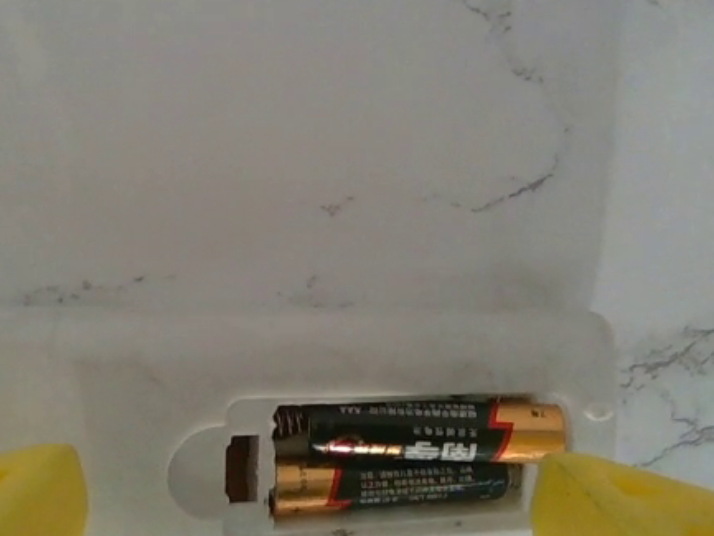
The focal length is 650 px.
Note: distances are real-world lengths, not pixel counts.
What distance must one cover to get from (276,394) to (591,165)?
0.083 meters

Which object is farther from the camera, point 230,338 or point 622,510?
point 230,338

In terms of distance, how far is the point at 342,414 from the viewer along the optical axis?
0.350ft

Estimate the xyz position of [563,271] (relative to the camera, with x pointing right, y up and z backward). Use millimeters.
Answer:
(43, -1, -140)

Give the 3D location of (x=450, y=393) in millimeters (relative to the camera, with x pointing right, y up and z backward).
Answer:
(16, -22, -112)

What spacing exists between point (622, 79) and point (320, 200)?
6.9cm

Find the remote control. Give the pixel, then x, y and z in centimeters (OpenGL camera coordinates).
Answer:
(406, 368), at (0.8, -1.7, -10.9)

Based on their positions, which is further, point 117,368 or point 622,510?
point 117,368

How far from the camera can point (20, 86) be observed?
0.105 metres

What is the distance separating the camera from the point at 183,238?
11.6cm

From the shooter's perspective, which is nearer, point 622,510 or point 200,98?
point 622,510

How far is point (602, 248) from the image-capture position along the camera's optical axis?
14.2 cm

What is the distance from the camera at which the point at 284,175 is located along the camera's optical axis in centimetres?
12.0

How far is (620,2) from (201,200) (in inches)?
3.73

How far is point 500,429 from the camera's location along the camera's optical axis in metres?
0.110

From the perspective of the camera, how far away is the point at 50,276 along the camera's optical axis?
109 mm

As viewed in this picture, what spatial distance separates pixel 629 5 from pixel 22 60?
4.66 inches

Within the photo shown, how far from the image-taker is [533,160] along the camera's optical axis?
13.5 centimetres
